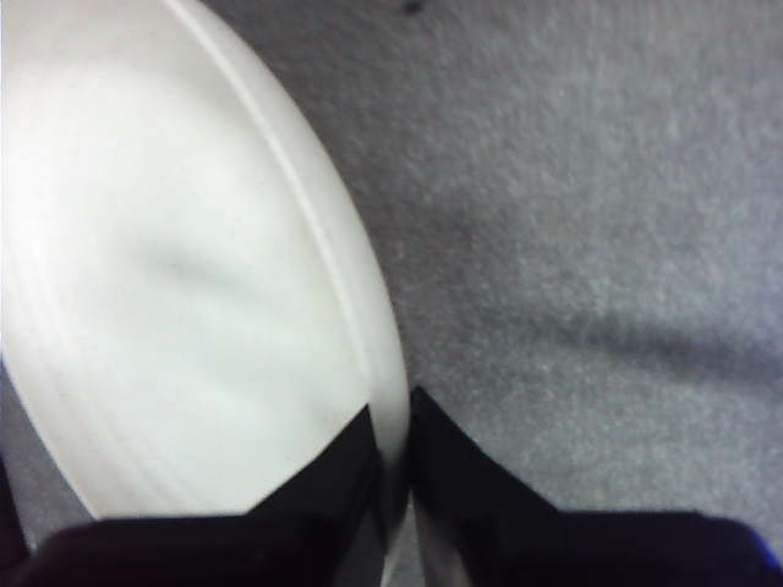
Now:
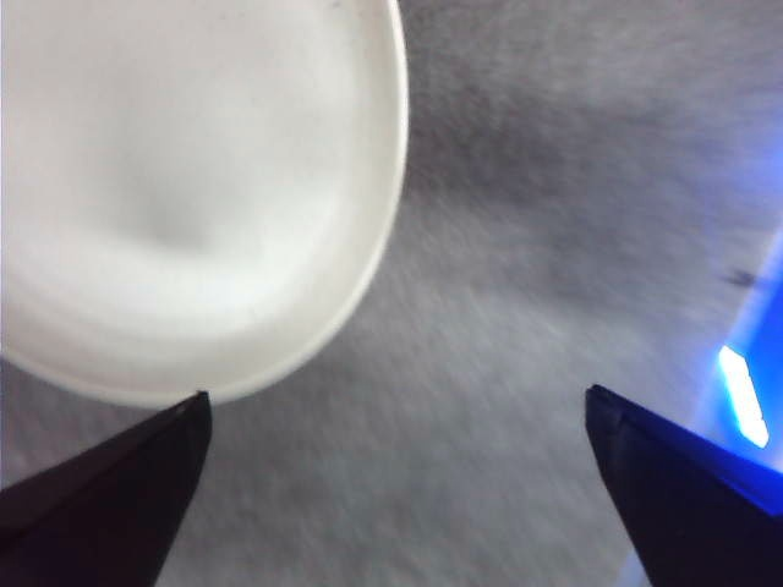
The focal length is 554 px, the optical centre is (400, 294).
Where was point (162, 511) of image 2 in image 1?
on the gripper
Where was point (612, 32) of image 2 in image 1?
[724, 216]
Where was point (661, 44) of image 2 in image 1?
out of view
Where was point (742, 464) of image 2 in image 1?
on the gripper
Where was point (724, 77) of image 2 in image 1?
out of view
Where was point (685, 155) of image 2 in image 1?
out of view
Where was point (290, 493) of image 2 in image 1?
on the gripper
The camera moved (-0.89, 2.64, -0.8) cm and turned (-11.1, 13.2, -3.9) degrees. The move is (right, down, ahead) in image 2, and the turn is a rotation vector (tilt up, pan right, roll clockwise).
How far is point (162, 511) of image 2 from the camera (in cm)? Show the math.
In image 1: it moves with the camera, so can't triangulate
Estimated depth: about 9.3 cm
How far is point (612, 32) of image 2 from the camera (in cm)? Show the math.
In image 1: (724, 216)
Lens distortion: small
With the camera's turn undone = (724, 216) rotated by (11.1, -13.2, 3.9) degrees = (587, 133)
Parallax in y = 133 - 32 = 101 px
Pixels from centre = 133 - 294 = -161 px
Depth = (focal length * move down - pixels from centre * move ahead) / parallax = (554 * 2.64 - (-161) * (-0.8)) / 101 = (1462.56 - 128.8) / 101 = 1333.76 / 101 = 13.2 cm
